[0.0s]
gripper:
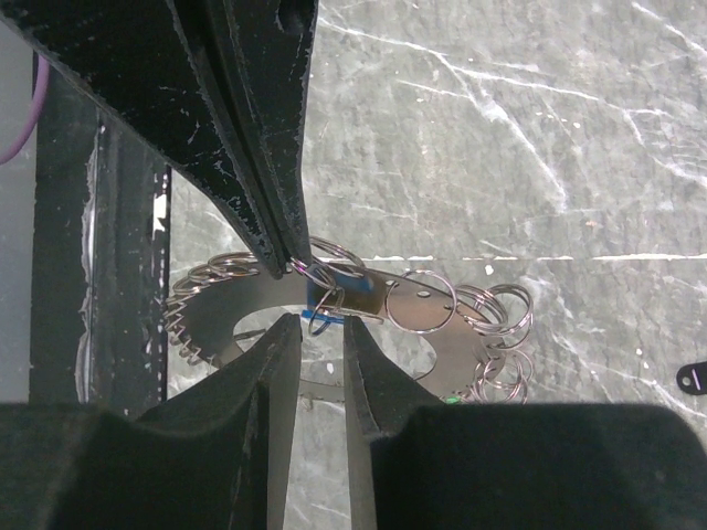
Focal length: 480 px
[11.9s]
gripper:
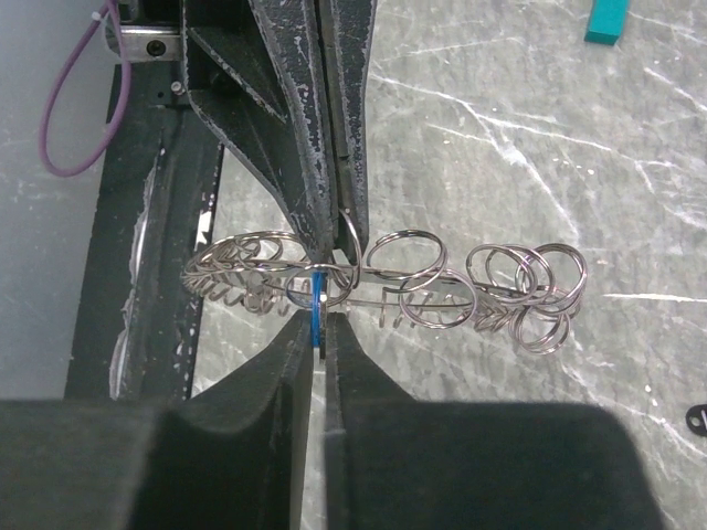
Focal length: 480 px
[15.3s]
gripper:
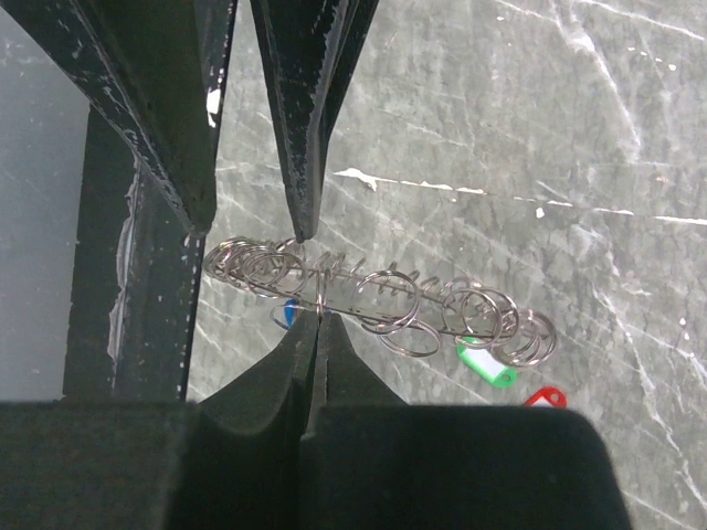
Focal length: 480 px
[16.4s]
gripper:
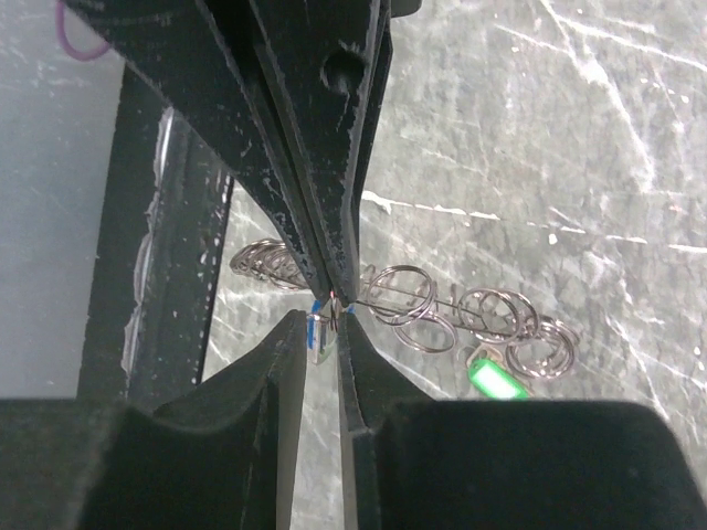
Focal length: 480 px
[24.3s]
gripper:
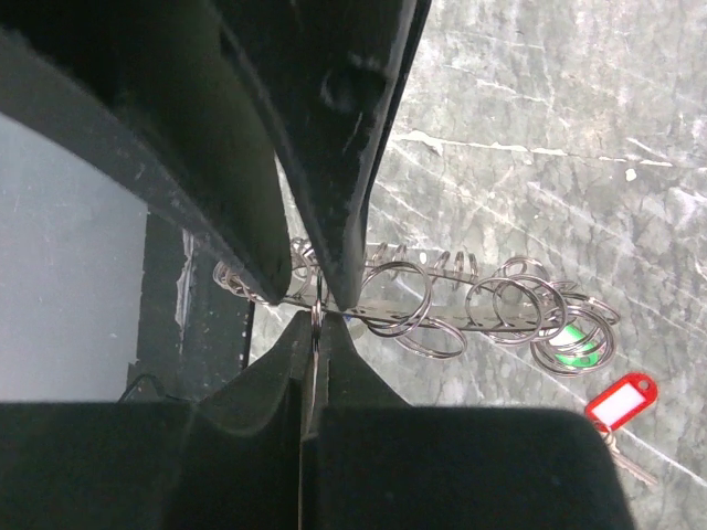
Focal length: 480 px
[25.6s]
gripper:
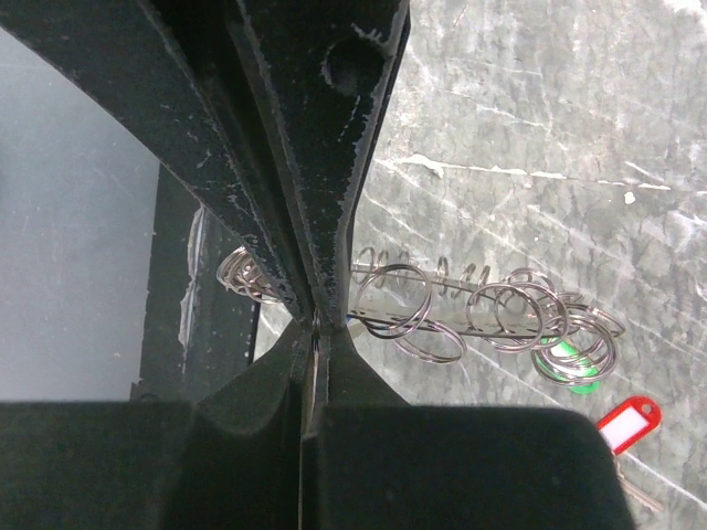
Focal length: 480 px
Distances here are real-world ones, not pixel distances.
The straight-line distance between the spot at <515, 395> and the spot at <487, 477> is 33.6 centimeters.
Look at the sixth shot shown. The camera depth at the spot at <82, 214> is 46.8 centimeters.
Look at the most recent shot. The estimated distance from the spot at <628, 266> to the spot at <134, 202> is 40.9 centimeters.
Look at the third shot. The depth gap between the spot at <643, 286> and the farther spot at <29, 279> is 8.2 centimeters.
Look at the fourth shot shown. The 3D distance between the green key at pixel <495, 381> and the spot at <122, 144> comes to 37.0 centimeters.
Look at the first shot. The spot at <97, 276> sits 39.1 centimeters from the camera.
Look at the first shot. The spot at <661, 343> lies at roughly 35.4 centimeters from the camera.
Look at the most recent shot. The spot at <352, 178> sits 7.8 centimeters from the camera.
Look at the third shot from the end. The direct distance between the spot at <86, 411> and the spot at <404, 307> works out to 34.7 centimeters.
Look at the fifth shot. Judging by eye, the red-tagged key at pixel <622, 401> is 31.7 centimeters from the camera.
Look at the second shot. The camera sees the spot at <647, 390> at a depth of 36.3 centimeters.
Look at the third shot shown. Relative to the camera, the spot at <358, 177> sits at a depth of 37.0 centimeters.
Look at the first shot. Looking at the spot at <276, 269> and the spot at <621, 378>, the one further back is the spot at <621, 378>.
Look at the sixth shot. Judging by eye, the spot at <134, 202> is 44.4 centimeters from the camera.
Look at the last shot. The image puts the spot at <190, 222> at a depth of 42.1 centimeters.
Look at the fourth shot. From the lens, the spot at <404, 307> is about 37.4 centimeters away.
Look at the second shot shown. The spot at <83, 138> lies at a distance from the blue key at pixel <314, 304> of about 44.6 centimeters.
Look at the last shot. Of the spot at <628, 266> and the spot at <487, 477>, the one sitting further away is the spot at <628, 266>.
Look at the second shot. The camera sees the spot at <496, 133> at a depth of 41.5 centimeters.
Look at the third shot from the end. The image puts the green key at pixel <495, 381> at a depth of 36.1 centimeters.
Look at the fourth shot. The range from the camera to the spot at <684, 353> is 33.7 centimeters.
